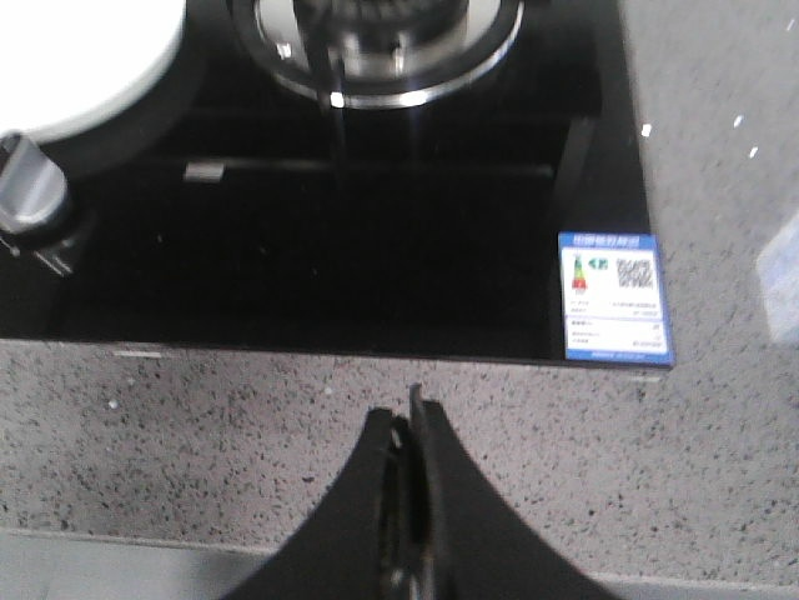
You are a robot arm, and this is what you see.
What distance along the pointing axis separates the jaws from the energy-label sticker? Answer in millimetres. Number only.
174

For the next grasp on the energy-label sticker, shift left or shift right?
right

